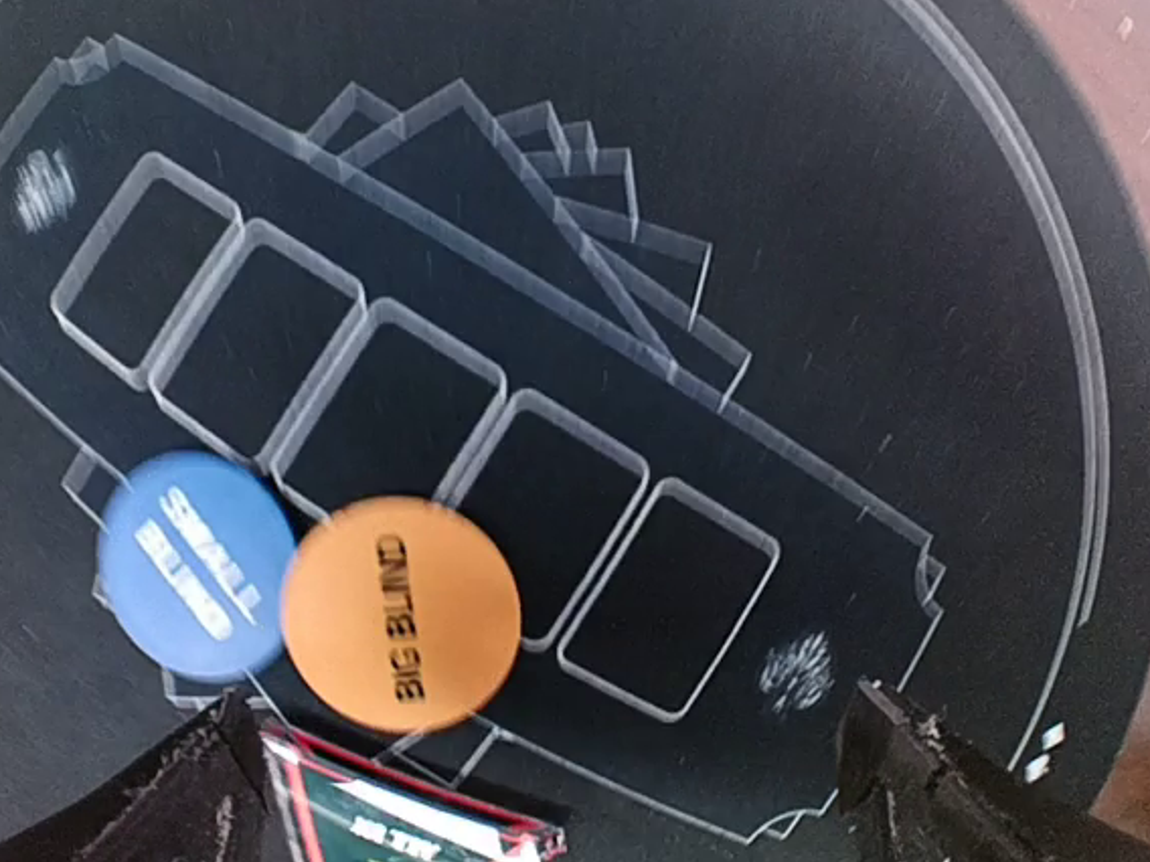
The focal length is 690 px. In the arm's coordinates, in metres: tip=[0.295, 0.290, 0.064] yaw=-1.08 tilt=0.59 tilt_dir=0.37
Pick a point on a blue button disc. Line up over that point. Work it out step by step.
Blue button disc: at (197, 541)
Spot straight below the gripper: (541, 672)
Gap right in the image ≈ -0.073 m
Gap up in the image ≈ 0.027 m
Image right, in the arm's axes = (cos(yaw), sin(yaw)) = (cos(-1.08), sin(-1.08)) = (0.471, -0.882)
Image up, in the arm's axes = (-sin(yaw), cos(yaw)) = (0.882, 0.471)
Move = gap right × image right + gap up × image up = -0.073 × (0.471, -0.882) + 0.027 × (0.882, 0.471) = (-0.011, 0.077) m
New position = tip + move = (0.295, 0.290) + (-0.011, 0.077) = (0.284, 0.367) m
Distance to move = √((-0.011)² + 0.077²) = 0.078 m
Already lined up (within 0.02 m)? 0.078 ≥ 0.02, so no
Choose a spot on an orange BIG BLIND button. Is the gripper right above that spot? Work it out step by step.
Orange BIG BLIND button: at (399, 618)
Spot straight below the gripper: (541, 672)
Gap right in the image ≈ -0.028 m
Gap up in the image ≈ 0.013 m
Image right, in the arm's axes = (cos(yaw), sin(yaw)) = (cos(-1.08), sin(-1.08)) = (0.471, -0.882)
Image up, in the arm's axes = (-sin(yaw), cos(yaw)) = (0.882, 0.471)
Move = gap right × image right + gap up × image up = -0.028 × (0.471, -0.882) + 0.013 × (0.882, 0.471) = (-0.002, 0.031) m
New position = tip + move = (0.295, 0.290) + (-0.002, 0.031) = (0.293, 0.321) m
Distance to move = √((-0.002)² + 0.031²) = 0.031 m
Lined up (within 0.02 m)? 0.031 ≥ 0.02, so no
